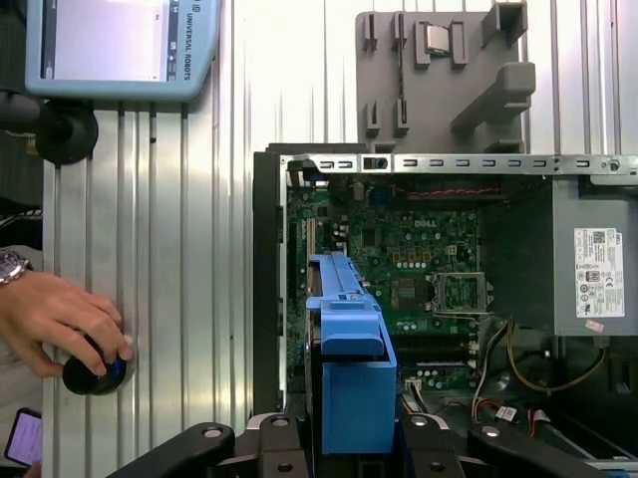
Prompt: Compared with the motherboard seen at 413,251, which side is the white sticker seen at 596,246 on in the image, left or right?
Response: Right.

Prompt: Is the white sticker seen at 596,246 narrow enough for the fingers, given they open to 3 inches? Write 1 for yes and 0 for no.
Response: 1

